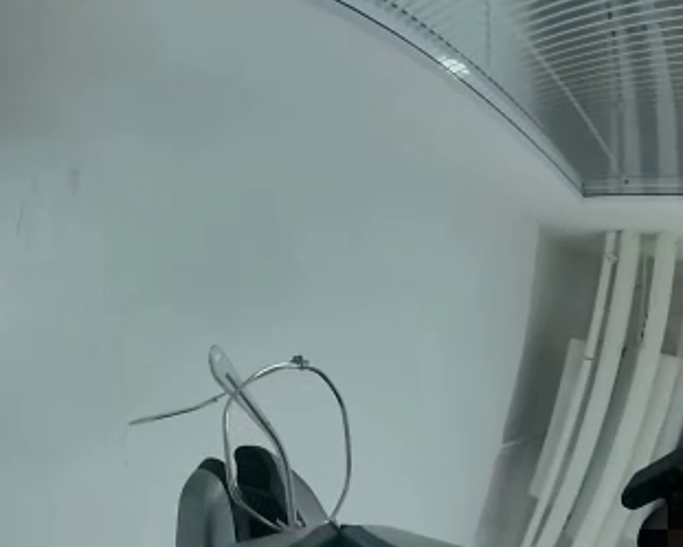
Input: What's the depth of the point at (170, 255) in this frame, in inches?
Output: Approximately 22.2 inches.
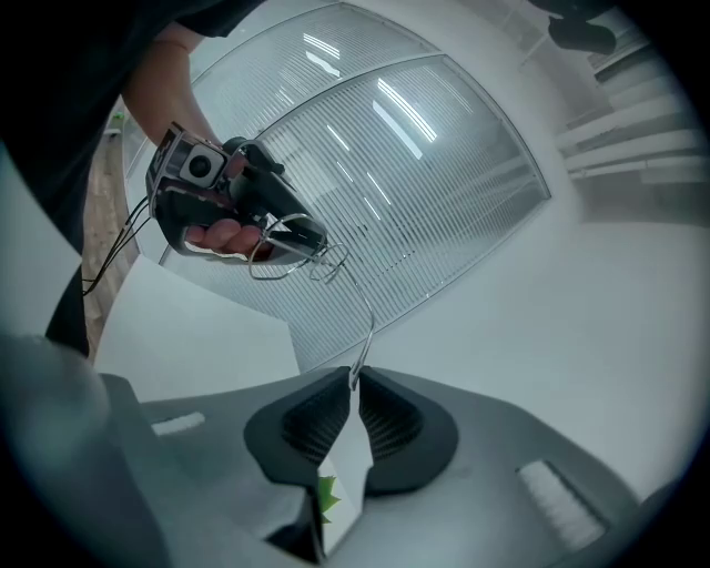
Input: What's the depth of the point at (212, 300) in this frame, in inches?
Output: Approximately 14.3 inches.
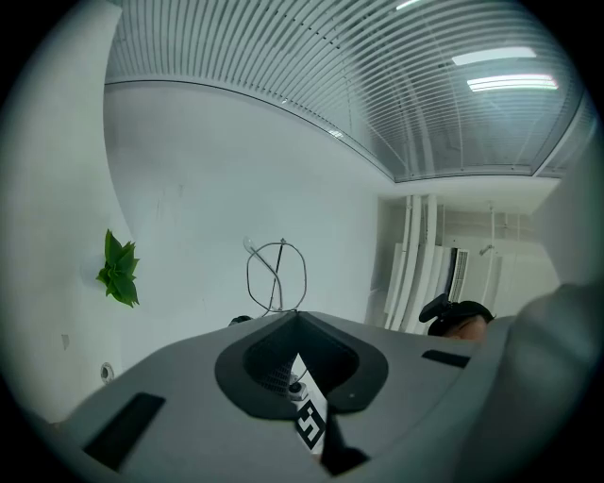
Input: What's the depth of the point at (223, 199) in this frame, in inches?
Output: Approximately 21.1 inches.
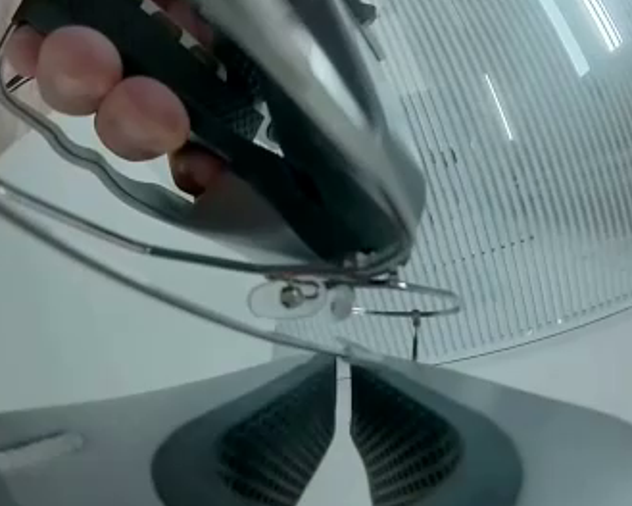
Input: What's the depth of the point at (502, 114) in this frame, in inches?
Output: Approximately 19.0 inches.
